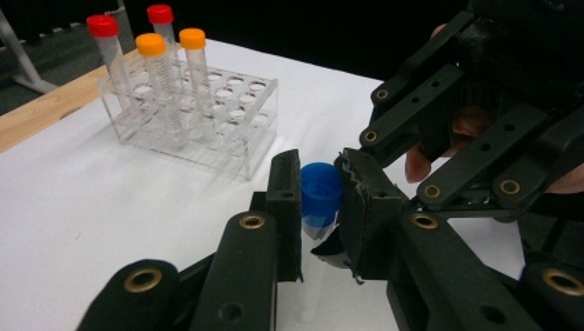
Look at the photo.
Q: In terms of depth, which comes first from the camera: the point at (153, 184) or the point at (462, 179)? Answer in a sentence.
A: Between the point at (462, 179) and the point at (153, 184), the nearer to the camera turns out to be the point at (462, 179).
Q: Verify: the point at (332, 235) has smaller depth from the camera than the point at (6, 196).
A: yes
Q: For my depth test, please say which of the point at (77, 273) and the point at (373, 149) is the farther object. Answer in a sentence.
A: Comparing the point at (77, 273) with the point at (373, 149), the object at greater depth is the point at (77, 273).
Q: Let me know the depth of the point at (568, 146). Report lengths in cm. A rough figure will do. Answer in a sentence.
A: The point at (568, 146) has a depth from the camera of 9 centimetres.
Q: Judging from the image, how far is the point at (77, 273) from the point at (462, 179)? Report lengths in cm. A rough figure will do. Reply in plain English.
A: Straight-line distance, the point at (77, 273) to the point at (462, 179): 26 centimetres.
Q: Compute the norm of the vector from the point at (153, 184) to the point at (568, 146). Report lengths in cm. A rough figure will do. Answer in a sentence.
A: The 3D distance between the point at (153, 184) and the point at (568, 146) comes to 30 centimetres.
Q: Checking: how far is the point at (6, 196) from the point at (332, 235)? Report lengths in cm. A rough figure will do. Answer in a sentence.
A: The actual distance between the point at (6, 196) and the point at (332, 235) is close to 32 centimetres.
